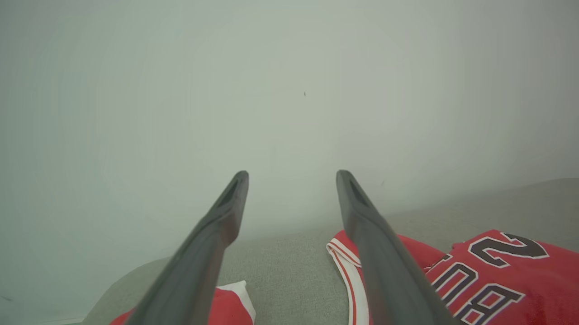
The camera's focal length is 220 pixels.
How much farther into the scene does pixel 462,149 lie than pixel 329,91?
8.9 centimetres
Given pixel 479,294 and pixel 117,164, return the one closer to the camera.
pixel 479,294
From the camera, how far is pixel 196,132?
47.3 centimetres
How long would a straight line from pixel 196,132 to pixel 102,151 be?
21.1 centimetres
What depth does the camera see pixel 102,151 at?
46.0 centimetres
